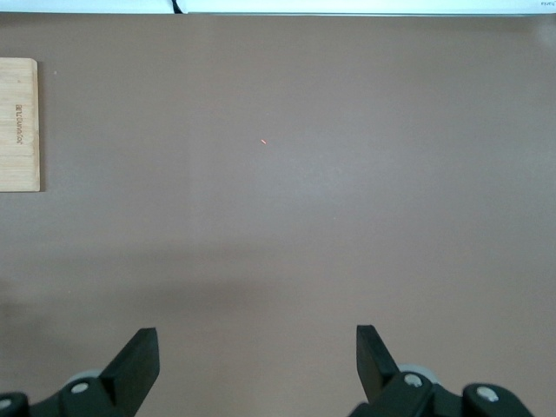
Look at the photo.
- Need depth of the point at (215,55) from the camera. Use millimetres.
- 628 millimetres
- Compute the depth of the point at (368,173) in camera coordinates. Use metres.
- 0.643 metres
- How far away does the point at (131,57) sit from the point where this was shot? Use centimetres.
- 62.2 centimetres
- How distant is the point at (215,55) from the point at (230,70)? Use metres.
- 0.040 metres
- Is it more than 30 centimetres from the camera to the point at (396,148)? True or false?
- true
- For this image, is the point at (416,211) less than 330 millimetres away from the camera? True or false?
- false
